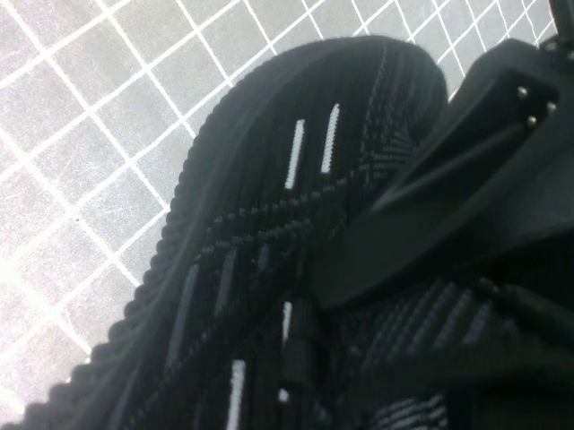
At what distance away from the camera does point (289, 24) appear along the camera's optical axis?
0.424 metres

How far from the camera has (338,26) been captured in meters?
0.458

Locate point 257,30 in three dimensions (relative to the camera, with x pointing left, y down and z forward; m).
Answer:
(0.016, -0.143, 0.406)

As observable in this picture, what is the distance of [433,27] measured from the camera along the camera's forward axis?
0.539 metres

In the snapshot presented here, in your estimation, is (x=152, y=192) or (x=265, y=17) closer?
(x=152, y=192)

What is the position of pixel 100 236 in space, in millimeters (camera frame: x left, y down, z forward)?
(112, 9, 339)

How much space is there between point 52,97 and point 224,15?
13.8 centimetres

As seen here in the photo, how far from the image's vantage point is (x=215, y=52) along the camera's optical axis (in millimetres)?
383

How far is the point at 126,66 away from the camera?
1.125 ft

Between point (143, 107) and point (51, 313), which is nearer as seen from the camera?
point (51, 313)

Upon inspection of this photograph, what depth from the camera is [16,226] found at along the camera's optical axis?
0.308 m

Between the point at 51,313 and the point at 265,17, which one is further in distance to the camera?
the point at 265,17

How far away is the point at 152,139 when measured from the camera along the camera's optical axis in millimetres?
357

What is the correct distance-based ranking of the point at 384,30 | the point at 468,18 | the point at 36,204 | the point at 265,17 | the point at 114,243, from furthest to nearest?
the point at 468,18 → the point at 384,30 → the point at 265,17 → the point at 114,243 → the point at 36,204

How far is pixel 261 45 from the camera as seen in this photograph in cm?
40.8

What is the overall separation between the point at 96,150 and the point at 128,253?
68mm

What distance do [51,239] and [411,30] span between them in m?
0.379

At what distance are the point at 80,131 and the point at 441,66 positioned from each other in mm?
376

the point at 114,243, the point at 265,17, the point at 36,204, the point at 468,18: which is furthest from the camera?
the point at 468,18

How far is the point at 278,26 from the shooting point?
417 mm

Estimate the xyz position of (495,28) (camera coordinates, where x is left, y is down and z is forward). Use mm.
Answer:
(-242, -217, 610)

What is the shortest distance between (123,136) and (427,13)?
13.45 inches

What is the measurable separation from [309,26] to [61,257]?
26.2cm
